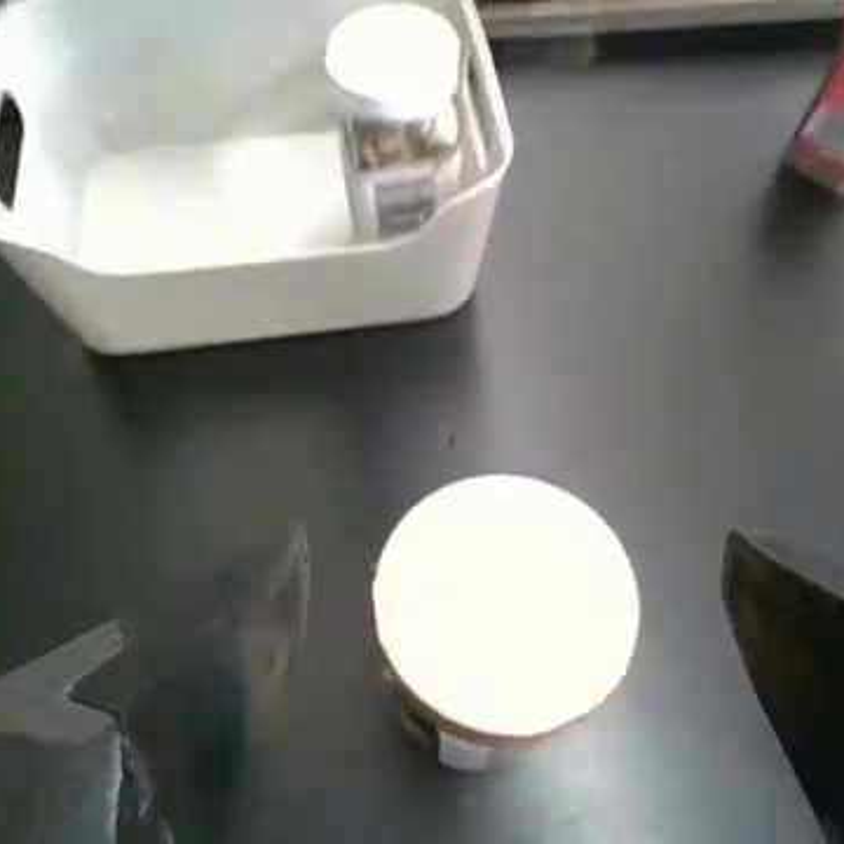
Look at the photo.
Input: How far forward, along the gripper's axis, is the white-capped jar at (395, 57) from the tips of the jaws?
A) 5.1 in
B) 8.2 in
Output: B
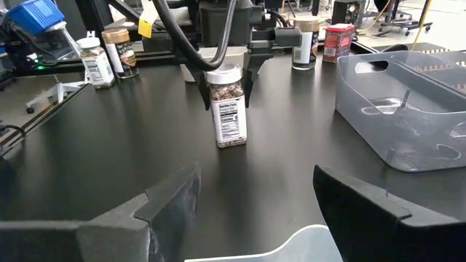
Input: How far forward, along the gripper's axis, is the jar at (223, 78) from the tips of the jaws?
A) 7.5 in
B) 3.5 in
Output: A
